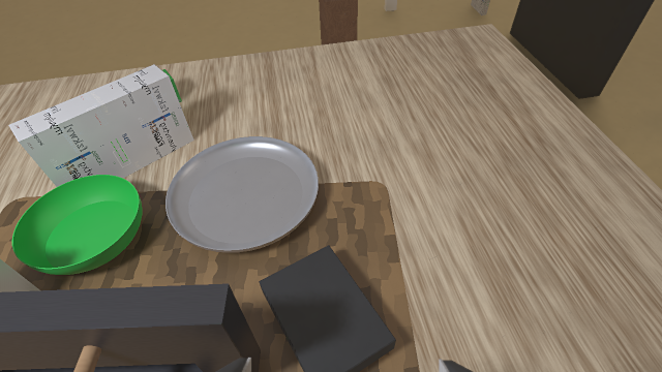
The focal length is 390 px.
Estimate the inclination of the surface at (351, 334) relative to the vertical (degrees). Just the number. 90
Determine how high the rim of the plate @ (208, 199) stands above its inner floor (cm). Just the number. 1.7
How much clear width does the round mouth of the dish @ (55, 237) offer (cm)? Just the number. 11.2
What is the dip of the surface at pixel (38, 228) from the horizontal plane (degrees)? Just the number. 59
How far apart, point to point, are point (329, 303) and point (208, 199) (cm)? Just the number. 18.9
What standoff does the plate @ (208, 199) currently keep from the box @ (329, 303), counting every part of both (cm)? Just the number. 3.3
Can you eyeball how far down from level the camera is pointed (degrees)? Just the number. 48
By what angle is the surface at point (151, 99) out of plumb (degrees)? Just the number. 0
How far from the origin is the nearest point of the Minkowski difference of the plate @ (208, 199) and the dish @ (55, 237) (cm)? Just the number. 2.2
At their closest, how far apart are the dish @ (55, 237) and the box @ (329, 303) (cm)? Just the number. 13.7
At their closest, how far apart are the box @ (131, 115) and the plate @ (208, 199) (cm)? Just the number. 4.6
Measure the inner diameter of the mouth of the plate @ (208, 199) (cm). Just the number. 16.1
